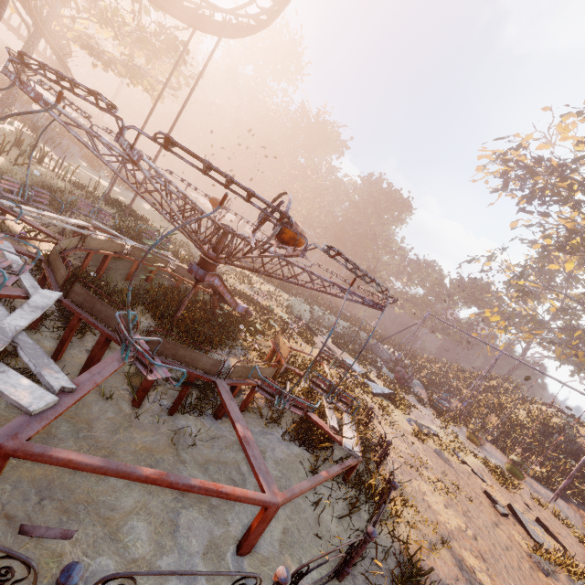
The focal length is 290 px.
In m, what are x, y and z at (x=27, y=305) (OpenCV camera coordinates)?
(-4.12, 0.21, 4.55)

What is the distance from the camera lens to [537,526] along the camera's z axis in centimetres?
1127

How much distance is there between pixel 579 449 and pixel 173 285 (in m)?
29.3

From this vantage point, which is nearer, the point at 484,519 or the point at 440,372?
the point at 484,519

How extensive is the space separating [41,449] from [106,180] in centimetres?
3108

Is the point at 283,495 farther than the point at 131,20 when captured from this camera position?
No

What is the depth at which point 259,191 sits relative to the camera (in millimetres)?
64312

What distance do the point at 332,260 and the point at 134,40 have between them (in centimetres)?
5567

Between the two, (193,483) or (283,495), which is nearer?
(193,483)

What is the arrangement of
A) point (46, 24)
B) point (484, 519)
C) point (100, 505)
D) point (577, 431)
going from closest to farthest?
point (100, 505) → point (484, 519) → point (46, 24) → point (577, 431)

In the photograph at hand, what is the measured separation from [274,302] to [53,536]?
18165mm

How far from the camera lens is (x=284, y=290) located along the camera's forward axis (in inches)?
1035

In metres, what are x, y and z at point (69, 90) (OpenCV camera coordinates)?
(-2.82, -2.57, 3.71)

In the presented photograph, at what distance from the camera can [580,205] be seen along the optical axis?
23109 mm

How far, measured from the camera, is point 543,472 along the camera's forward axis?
19.9 metres

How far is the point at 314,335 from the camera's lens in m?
19.4

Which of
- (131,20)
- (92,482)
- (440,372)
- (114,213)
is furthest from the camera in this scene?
(440,372)

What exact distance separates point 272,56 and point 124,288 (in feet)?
232

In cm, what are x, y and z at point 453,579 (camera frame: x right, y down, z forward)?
(310, 552, 562)

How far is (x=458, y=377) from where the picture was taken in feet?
116

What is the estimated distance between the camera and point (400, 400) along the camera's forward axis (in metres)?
17.5

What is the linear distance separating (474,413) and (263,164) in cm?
5478

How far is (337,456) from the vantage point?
7359 millimetres
